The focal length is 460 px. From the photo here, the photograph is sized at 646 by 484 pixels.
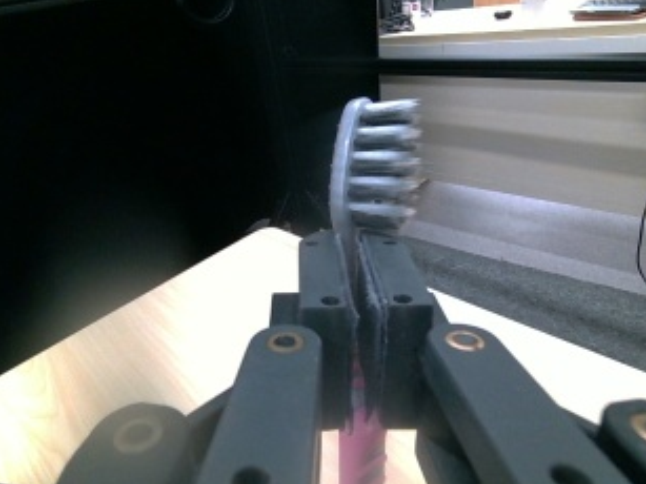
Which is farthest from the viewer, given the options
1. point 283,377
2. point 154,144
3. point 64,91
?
point 154,144

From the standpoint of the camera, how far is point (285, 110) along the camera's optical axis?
4.365 ft

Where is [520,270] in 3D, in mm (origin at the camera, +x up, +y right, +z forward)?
(-96, 669, 1572)

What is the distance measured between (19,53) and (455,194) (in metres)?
1.68

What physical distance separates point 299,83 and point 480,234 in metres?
0.91

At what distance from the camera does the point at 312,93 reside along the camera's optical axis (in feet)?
4.47

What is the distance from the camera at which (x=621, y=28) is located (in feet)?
3.48

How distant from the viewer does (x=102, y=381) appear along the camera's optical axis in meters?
0.45

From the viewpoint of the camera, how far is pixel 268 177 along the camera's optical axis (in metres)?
1.50

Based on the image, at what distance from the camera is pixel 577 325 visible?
1.32 metres

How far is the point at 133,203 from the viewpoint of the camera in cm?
121.8

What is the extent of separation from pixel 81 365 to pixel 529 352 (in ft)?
1.45

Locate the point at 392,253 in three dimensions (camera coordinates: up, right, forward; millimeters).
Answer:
(-2, 14, 96)

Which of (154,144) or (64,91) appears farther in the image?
(154,144)

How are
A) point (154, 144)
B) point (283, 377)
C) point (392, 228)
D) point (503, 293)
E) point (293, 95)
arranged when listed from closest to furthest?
point (283, 377), point (392, 228), point (154, 144), point (293, 95), point (503, 293)

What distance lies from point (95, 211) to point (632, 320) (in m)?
1.48

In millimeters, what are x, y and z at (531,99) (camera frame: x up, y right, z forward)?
(401, 587, 1306)

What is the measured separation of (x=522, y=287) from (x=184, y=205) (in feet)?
3.60

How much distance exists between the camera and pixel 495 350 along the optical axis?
69mm

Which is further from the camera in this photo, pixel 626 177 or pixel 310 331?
pixel 626 177

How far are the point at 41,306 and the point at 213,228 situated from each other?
519mm

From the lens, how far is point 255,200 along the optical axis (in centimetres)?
151.8
